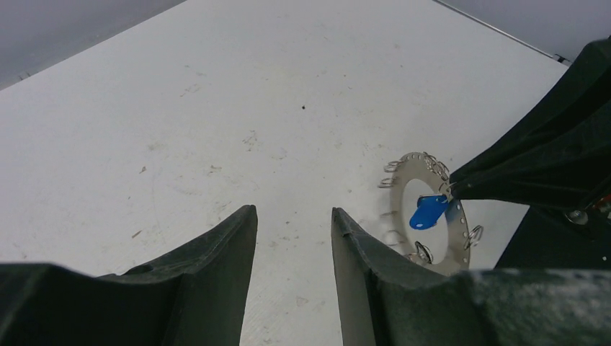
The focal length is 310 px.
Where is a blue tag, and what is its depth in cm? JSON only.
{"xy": [431, 205], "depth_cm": 25.6}
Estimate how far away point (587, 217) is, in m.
0.406
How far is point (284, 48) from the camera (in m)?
0.560
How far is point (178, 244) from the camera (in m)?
0.374
